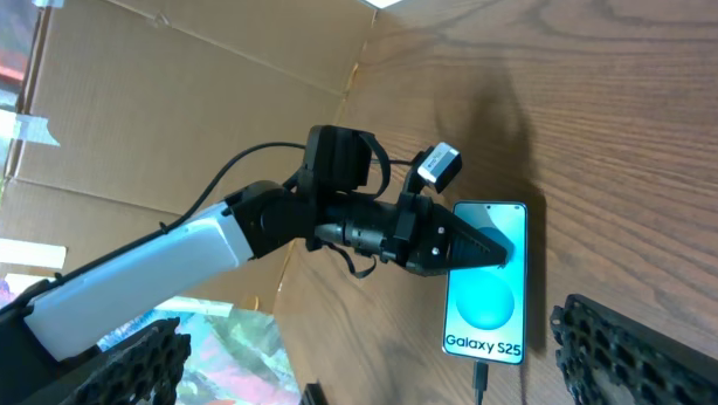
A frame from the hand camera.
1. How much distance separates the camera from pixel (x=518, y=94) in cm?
43.3
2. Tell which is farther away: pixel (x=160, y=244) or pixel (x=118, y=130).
pixel (x=118, y=130)
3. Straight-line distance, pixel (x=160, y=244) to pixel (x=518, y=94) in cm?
40.2
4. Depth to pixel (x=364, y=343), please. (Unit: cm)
58.0
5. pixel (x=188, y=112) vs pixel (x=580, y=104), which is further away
pixel (x=188, y=112)
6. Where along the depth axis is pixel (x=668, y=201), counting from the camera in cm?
27.8
